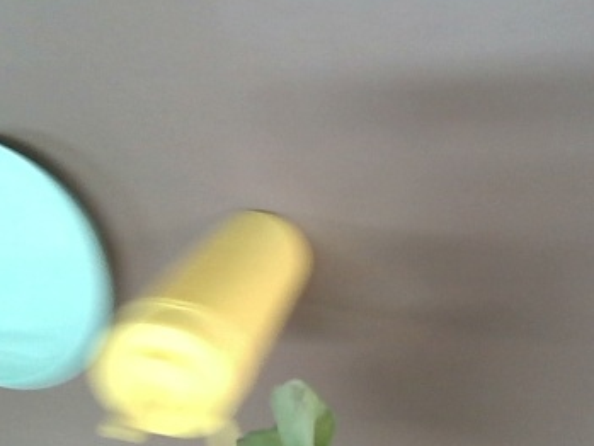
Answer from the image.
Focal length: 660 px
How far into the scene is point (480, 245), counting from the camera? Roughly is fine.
Roughly 412mm.
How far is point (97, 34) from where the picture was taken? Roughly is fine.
The camera is 434mm from point (97, 34).
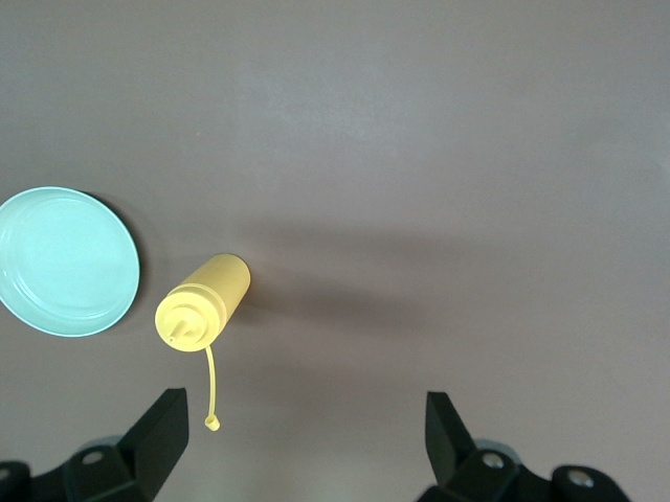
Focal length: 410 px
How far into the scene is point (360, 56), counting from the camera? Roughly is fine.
Roughly 484mm.
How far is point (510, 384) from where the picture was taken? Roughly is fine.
The camera is 572mm from point (510, 384).
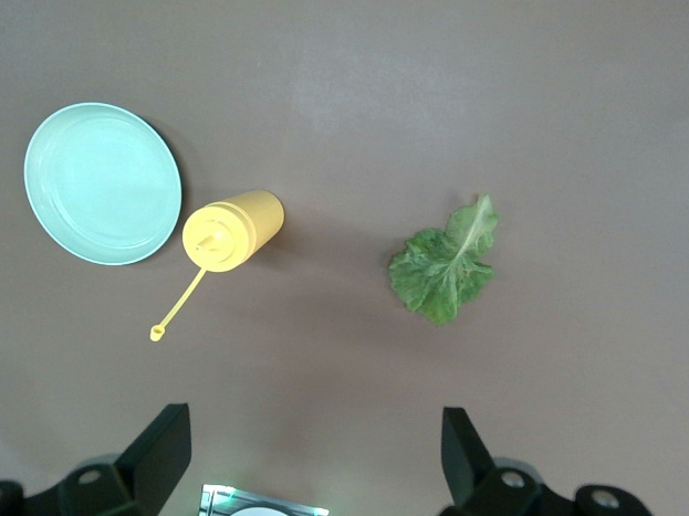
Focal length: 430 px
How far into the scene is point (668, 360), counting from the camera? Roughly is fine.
Roughly 558mm.
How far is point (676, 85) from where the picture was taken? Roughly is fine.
The camera is 480mm from point (676, 85).
